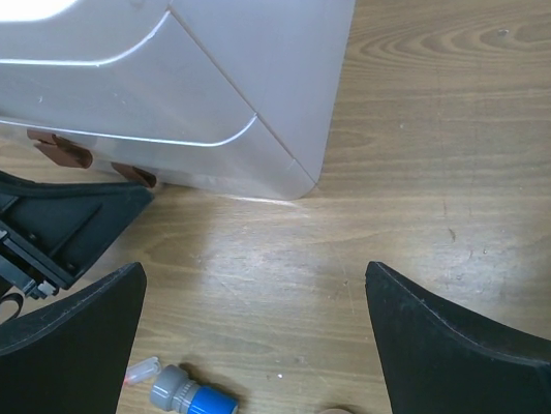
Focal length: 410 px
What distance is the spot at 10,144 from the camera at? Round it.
The camera is separated from the spot at 10,144 by 42 cm.
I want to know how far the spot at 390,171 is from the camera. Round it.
The depth of the spot at 390,171 is 31 cm.
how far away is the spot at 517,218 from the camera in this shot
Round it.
The spot at 517,218 is at a depth of 29 cm.
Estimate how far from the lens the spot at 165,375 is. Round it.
Seen from the camera, the spot at 165,375 lies at a depth of 31 cm.
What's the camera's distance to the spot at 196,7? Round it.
The spot at 196,7 sits 12 cm from the camera.
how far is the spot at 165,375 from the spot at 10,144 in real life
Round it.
The actual distance between the spot at 10,144 and the spot at 165,375 is close to 30 cm.
